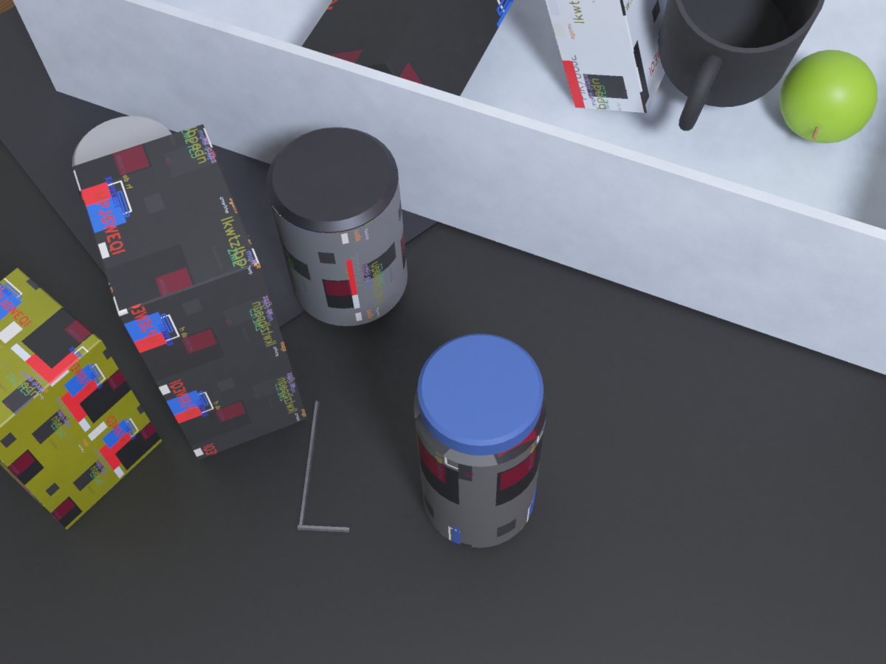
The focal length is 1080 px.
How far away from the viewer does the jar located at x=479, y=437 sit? about 48.8 centimeters
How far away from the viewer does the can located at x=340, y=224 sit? about 58.6 centimeters
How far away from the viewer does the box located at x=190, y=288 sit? about 49.7 centimeters
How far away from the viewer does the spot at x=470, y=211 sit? about 69.3 centimeters
